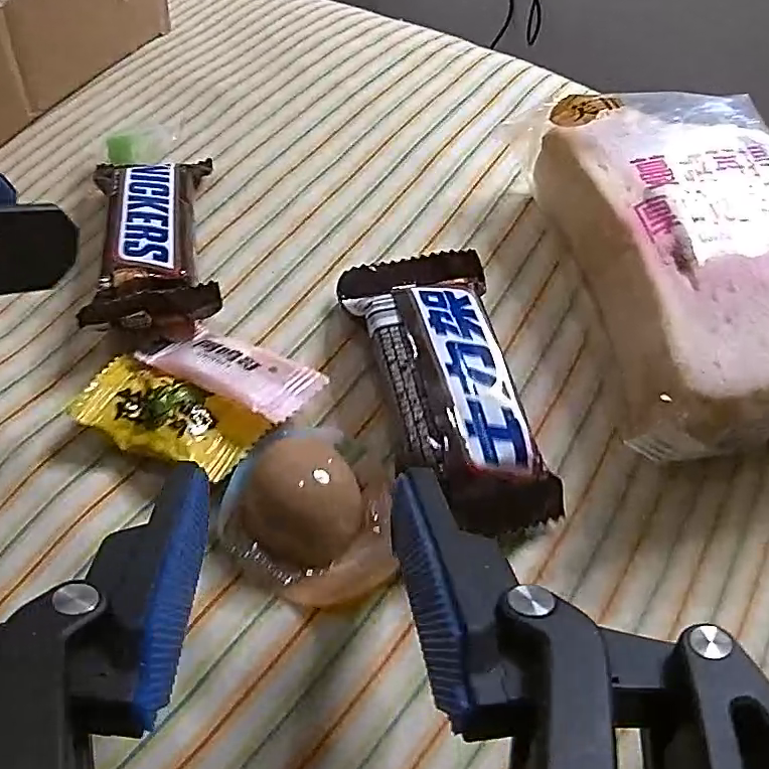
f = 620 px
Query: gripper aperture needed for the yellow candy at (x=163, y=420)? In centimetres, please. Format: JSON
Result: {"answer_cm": 2.2}
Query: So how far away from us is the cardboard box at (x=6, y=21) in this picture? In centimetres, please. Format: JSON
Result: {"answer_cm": 20.5}
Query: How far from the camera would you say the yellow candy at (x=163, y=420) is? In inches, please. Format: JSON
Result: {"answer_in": 5.8}
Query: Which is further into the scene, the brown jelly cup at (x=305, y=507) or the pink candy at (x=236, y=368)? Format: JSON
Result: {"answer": "pink candy"}
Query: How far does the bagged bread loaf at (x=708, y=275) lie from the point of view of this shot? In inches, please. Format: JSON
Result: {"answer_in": 5.3}
